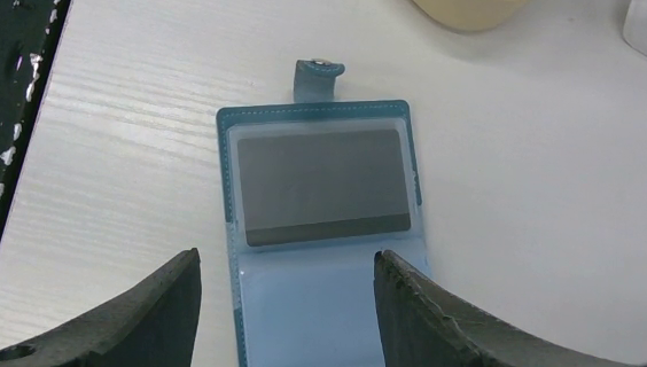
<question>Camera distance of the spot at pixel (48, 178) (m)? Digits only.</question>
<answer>0.23</answer>
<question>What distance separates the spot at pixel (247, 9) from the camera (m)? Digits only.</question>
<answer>0.27</answer>
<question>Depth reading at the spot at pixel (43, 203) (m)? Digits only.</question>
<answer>0.23</answer>
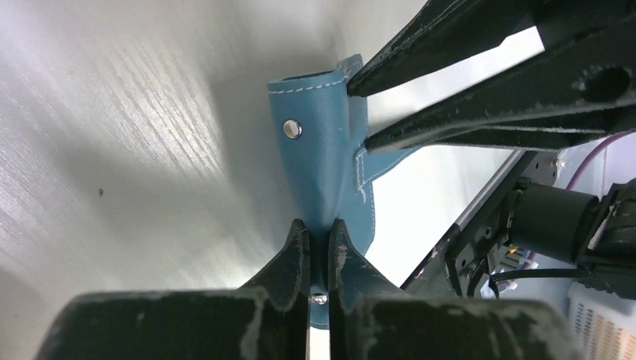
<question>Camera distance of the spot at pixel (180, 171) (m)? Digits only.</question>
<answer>0.13</answer>
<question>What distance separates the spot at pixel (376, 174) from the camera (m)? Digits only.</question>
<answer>0.16</answer>
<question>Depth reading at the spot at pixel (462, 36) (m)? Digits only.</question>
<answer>0.12</answer>
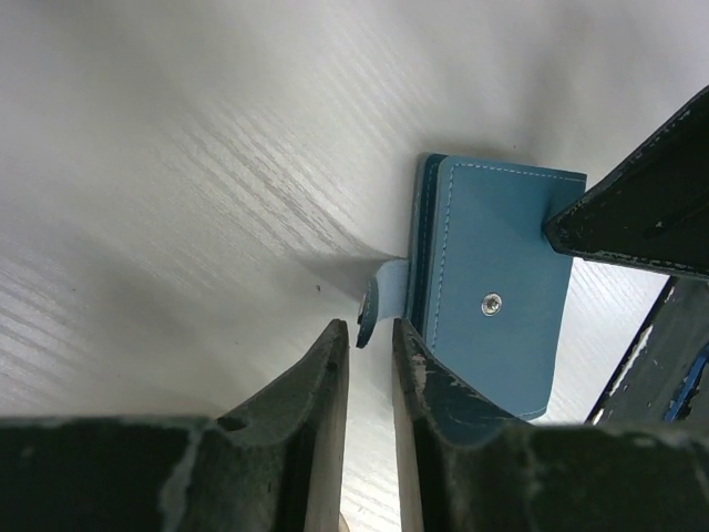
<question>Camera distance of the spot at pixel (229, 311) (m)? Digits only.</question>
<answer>0.16</answer>
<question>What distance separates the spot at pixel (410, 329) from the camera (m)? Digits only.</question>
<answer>0.13</answer>
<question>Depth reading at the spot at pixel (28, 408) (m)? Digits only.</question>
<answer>0.14</answer>
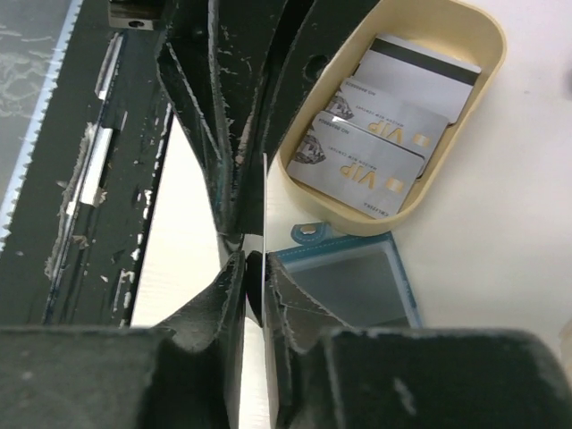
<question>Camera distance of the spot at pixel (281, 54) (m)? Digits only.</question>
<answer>0.11</answer>
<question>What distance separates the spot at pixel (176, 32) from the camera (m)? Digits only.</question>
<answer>0.13</answer>
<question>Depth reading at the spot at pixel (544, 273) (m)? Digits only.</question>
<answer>0.27</answer>
